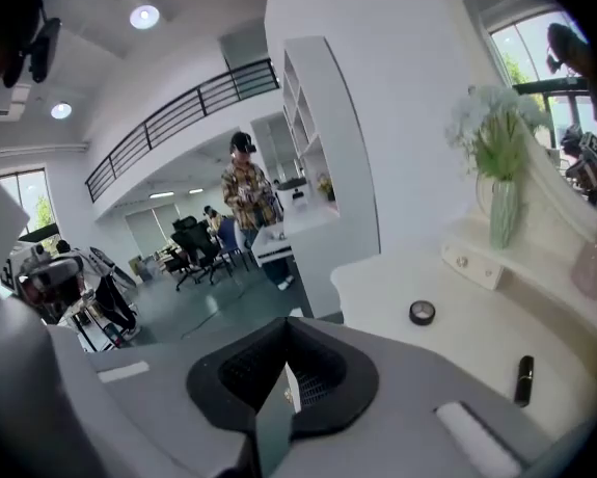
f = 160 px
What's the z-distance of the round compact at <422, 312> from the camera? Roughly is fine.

Around 10 inches

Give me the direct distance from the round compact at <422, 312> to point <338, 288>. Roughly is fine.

Around 8 inches

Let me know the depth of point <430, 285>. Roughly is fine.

Around 12 inches

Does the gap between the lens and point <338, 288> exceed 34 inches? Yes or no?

No

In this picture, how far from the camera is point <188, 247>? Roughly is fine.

Around 83 inches

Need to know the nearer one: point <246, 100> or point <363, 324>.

Point <363, 324>

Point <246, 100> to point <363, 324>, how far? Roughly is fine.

Around 139 inches

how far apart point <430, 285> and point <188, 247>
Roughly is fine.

Around 106 inches

